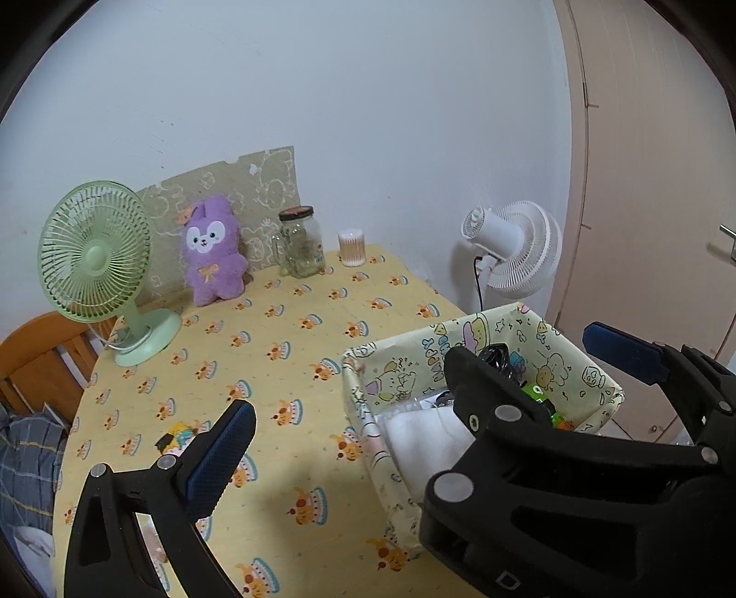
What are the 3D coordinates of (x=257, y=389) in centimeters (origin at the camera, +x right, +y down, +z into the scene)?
(-14.2, 8.6, 32.8)

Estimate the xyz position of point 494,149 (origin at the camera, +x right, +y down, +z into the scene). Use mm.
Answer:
(385, -536, 702)

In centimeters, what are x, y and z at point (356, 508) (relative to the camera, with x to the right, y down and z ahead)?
(-1.2, 16.1, 20.5)

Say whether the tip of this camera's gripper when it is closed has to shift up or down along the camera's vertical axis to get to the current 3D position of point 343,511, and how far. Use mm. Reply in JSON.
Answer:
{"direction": "down", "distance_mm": 129}

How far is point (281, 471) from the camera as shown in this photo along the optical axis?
237 millimetres

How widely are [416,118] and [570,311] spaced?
1026 millimetres

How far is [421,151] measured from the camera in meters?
0.64

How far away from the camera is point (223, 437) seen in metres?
0.08

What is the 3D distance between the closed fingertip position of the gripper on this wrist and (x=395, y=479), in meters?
0.05

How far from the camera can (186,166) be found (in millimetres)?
447

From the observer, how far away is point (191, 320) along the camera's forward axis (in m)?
0.48

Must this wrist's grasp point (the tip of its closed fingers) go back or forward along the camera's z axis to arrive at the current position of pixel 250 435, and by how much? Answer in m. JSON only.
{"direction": "back", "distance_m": 0.031}

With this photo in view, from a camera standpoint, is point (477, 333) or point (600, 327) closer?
point (600, 327)

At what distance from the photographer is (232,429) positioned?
8.8 cm

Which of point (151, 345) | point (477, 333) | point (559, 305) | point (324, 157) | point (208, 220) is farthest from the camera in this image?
point (559, 305)

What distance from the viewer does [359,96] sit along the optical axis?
509 millimetres

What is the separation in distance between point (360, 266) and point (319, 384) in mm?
334

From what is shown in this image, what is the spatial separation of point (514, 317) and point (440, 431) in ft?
0.49

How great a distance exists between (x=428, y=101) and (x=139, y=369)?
2.894 ft

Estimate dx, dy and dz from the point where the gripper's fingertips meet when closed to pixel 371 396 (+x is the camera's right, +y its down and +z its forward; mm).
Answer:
(1, 35, 124)

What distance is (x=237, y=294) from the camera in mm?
535

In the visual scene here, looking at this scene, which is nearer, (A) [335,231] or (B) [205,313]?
(B) [205,313]

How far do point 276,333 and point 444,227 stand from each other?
595mm

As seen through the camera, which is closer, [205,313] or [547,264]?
[205,313]

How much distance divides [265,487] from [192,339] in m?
0.32

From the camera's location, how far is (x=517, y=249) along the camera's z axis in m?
0.66

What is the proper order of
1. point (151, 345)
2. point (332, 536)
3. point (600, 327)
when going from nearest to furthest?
1. point (600, 327)
2. point (332, 536)
3. point (151, 345)
